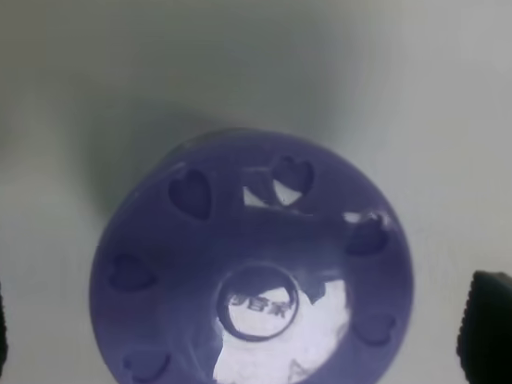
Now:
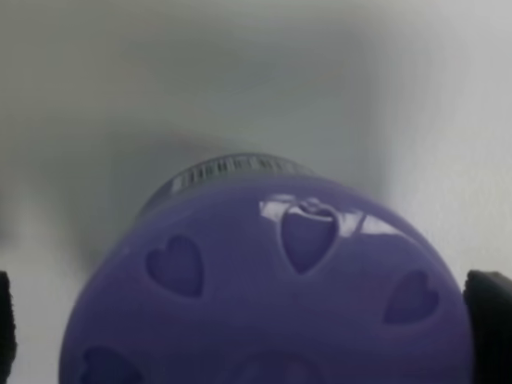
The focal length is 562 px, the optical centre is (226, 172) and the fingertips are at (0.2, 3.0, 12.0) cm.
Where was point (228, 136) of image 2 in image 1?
[231, 117]
